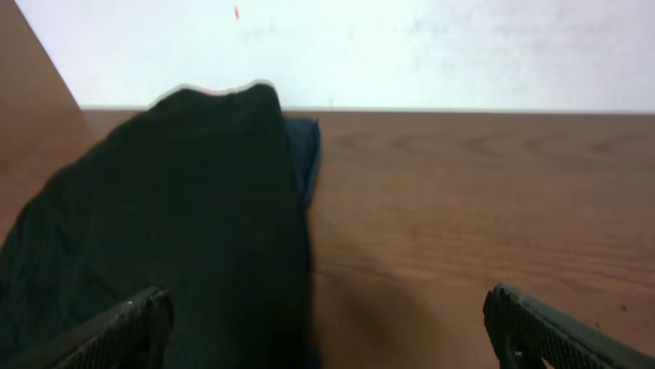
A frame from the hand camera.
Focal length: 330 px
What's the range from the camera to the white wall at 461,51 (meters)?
~0.526 metres

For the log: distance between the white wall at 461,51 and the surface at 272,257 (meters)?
~0.439 metres

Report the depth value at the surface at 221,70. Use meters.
~0.574 metres

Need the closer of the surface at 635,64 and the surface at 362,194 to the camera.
the surface at 362,194

